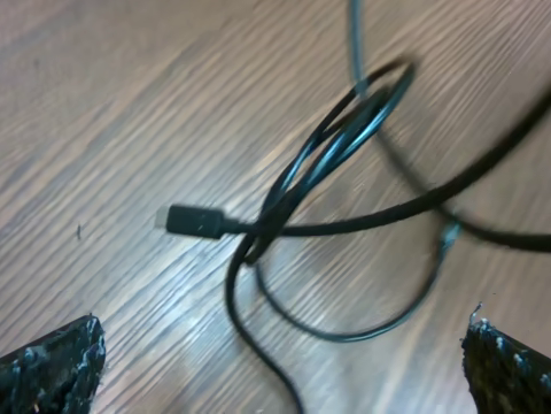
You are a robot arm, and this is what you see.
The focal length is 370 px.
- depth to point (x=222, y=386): 234 mm
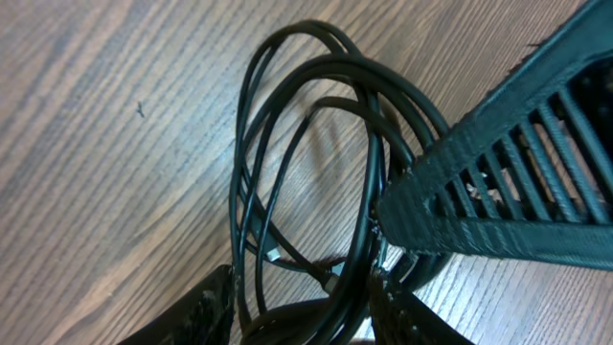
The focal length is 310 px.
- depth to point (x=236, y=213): 210 mm
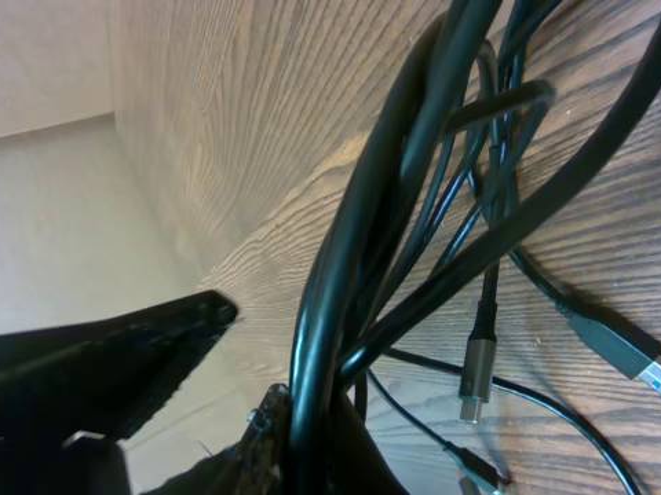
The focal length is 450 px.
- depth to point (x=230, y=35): 331 mm
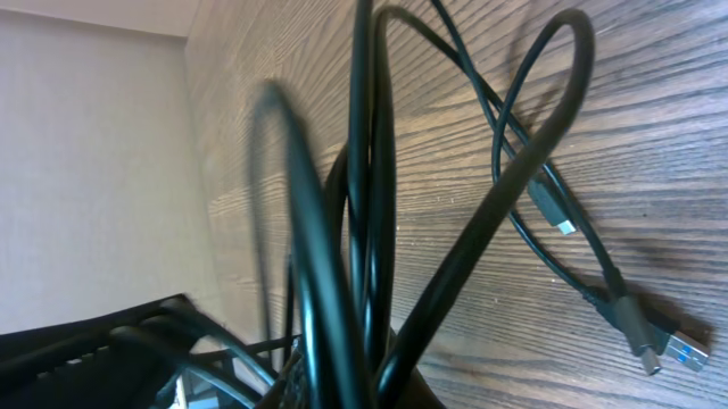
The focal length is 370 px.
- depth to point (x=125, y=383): 134 mm
